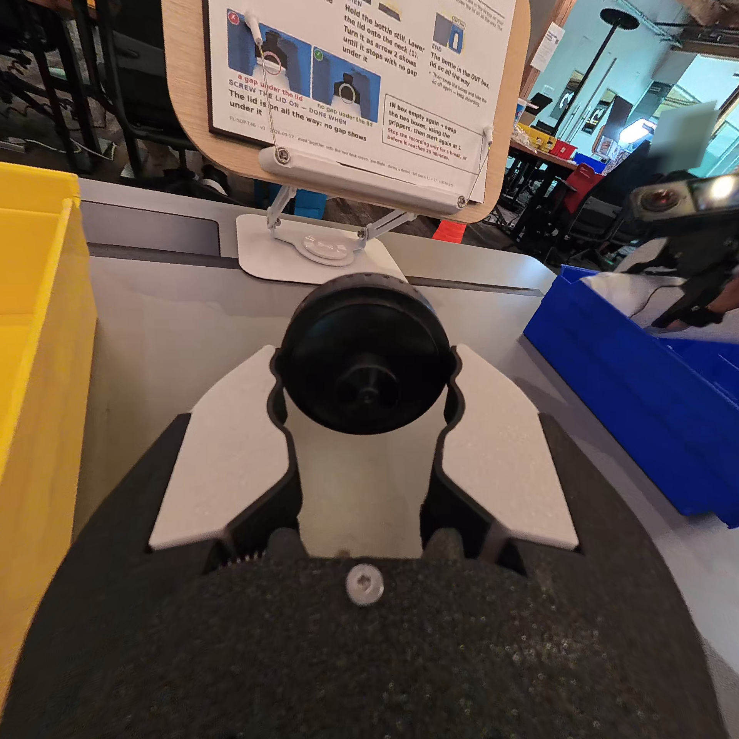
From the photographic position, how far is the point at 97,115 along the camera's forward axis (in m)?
2.132

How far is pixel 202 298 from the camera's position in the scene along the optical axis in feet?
0.995

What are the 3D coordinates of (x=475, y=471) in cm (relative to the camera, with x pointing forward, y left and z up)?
(7.2, -2.5, -2.4)

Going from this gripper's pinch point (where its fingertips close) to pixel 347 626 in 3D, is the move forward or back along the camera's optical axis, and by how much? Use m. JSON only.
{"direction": "back", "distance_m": 0.099}

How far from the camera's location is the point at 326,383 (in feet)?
0.376

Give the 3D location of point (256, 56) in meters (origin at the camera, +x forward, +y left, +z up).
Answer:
(0.236, 0.086, 0.238)

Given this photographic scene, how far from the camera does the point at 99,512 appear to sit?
6.3cm

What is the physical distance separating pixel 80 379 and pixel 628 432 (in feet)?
1.546

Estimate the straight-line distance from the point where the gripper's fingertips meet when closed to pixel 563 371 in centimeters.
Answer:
35.4

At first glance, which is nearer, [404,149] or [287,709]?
[287,709]

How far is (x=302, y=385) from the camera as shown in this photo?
0.116 m

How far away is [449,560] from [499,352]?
1.257 feet

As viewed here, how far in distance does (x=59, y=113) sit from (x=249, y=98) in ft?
6.096

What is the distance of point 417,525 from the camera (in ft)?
0.692

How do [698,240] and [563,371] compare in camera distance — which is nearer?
[698,240]

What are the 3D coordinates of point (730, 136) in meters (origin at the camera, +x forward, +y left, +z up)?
(4.774, -5.556, 3.589)

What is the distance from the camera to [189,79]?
0.223 metres

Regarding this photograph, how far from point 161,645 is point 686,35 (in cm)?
878.2

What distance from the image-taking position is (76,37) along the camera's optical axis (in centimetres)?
221.2

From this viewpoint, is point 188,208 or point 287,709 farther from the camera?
point 188,208

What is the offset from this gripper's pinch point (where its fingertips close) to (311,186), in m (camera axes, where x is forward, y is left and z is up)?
(0.139, 0.052, 0.156)

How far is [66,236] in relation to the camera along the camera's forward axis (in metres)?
0.161

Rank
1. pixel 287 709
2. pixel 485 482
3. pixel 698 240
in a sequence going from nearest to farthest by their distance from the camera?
pixel 287 709 < pixel 485 482 < pixel 698 240

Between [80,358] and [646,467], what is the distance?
1.580 feet

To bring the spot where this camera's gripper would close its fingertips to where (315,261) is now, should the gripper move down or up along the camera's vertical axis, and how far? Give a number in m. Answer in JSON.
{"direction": "up", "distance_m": 0.133}

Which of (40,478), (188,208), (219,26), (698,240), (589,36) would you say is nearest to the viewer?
(40,478)

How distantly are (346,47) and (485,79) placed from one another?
15.8cm
